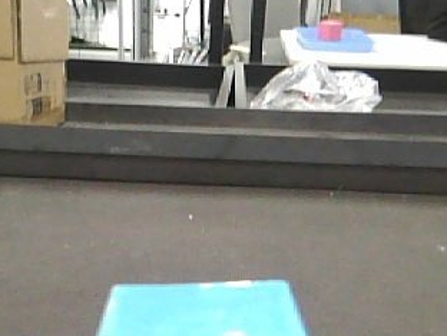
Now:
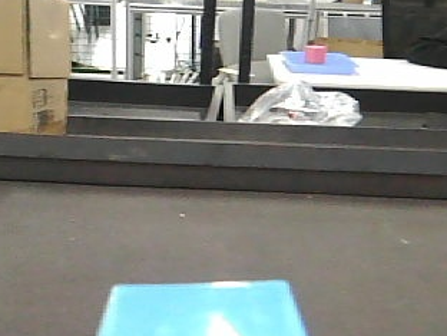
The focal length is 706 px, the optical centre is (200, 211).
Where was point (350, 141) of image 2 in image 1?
[372, 129]
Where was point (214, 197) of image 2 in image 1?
[225, 194]
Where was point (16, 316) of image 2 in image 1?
out of view
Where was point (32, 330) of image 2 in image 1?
out of view
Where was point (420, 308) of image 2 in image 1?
out of view
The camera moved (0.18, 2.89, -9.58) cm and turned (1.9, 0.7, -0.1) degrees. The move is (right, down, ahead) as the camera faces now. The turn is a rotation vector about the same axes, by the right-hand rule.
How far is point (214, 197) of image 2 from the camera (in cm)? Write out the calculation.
Match in image 1: (225, 194)
Lens distortion: small
Without the rotation = (225, 194) rotated by (-1.9, -0.7, 0.1) degrees = (216, 217)
Parallax in y = 217 − 197 = 20 px
Pixels from centre = 217 − 211 = 6 px
Depth = (focal length × move down − pixels from centre × move ahead) / parallax = (706 × 2.89 − 6 × (-9.58)) / 20 = (2040.34 − (-57.48)) / 20 = 2097.82 / 20 = 104.9 cm
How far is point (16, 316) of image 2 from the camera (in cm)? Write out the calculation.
Match in image 1: out of view, so can't triangulate
Depth by eye ≈ 70.6 cm
